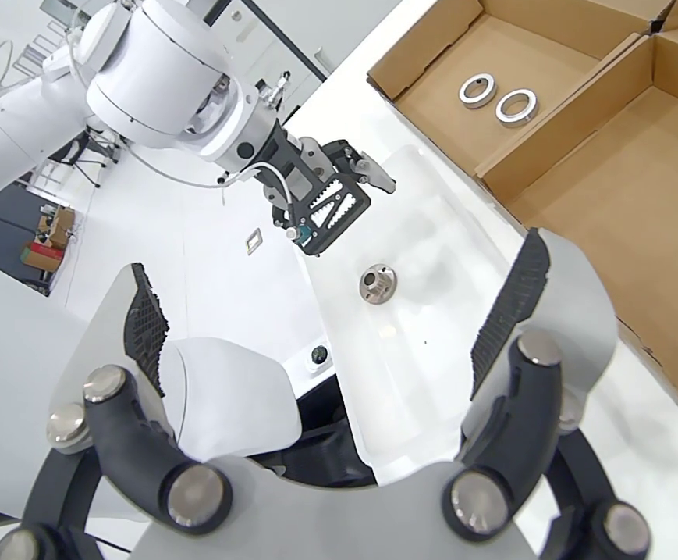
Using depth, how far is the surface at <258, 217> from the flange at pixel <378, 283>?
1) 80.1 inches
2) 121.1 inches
1
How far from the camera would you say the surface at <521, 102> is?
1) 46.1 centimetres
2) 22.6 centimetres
1
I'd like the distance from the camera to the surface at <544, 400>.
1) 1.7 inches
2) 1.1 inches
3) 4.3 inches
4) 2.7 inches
4
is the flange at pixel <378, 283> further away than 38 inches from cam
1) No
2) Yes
1
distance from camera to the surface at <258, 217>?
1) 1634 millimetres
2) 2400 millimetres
2
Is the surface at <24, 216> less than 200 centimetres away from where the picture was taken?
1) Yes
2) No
2
